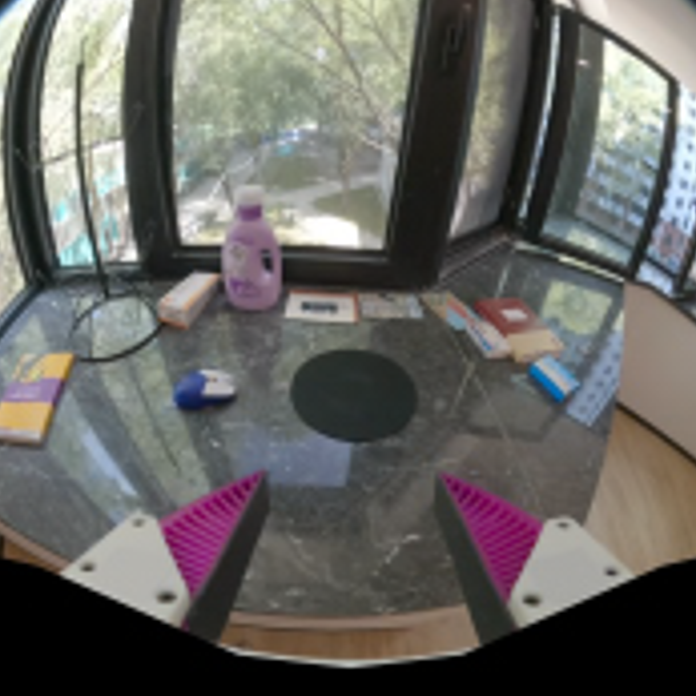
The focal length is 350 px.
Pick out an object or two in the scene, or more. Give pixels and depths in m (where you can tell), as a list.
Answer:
- glass-topped counter (142, 464)
- flat round black mat (356, 392): 0.607 m
- mouse (207, 392): 0.533 m
- pink plastic bottle (251, 255): 0.685 m

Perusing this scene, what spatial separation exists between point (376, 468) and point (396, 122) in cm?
70.5

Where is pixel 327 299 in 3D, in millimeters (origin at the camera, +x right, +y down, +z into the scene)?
(-48, -114, 827)

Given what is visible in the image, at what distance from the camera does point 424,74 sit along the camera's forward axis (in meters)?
0.511

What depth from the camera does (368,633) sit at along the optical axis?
0.893 meters

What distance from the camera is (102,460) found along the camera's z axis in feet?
1.419

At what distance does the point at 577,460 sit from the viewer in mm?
512

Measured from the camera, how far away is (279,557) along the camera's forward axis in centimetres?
37.5

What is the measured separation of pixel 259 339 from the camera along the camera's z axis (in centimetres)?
69.5

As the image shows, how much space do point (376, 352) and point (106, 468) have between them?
1.767 feet

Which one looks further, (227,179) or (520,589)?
(227,179)

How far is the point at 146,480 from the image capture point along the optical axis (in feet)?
1.399

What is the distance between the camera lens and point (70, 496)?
368 millimetres

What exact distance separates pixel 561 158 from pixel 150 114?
1.353m

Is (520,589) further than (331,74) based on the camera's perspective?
No

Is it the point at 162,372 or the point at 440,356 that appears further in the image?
the point at 440,356

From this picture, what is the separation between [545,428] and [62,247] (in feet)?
4.434

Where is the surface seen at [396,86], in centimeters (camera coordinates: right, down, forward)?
(10.4, -57.2, 60.6)
